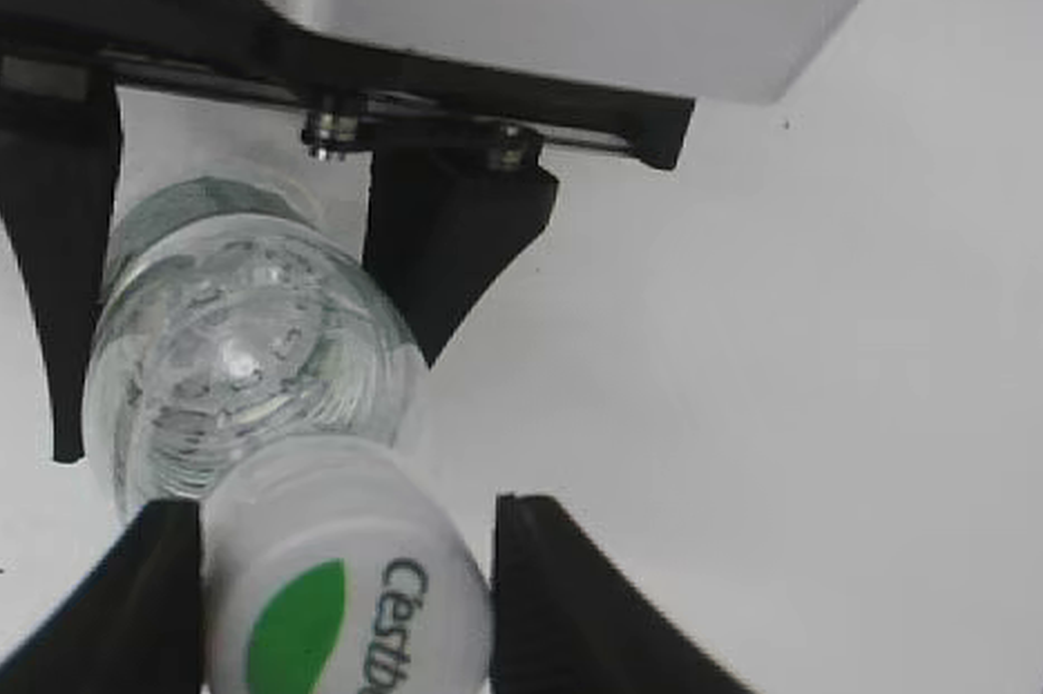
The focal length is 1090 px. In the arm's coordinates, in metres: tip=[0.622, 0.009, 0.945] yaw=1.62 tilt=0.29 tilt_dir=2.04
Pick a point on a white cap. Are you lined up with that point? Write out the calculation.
White cap: pixel (347, 632)
Going straight down, the gripper lands at: (352, 586)
Gap right in the image ≈ -0.004 m
Gap up in the image ≈ 0.001 m
Image right, in the arm's axes = (cos(yaw), sin(yaw)) = (cos(1.62), sin(1.62)) = (-0.049, 0.999)
Image up, in the arm's axes = (-sin(yaw), cos(yaw)) = (-0.999, -0.049)
Move = gap right × image right + gap up × image up = -0.004 × (-0.049, 0.999) + 0.001 × (-0.999, -0.049) = (-0.001, -0.004) m
Goal = tip + move = (0.622, 0.009) + (-0.001, -0.004) = (0.621, 0.005) m
Distance to move = √((-0.001)² + (-0.004)²) = 0.004 m
Lined up (within 0.02 m)? 0.004 < 0.02, so yes
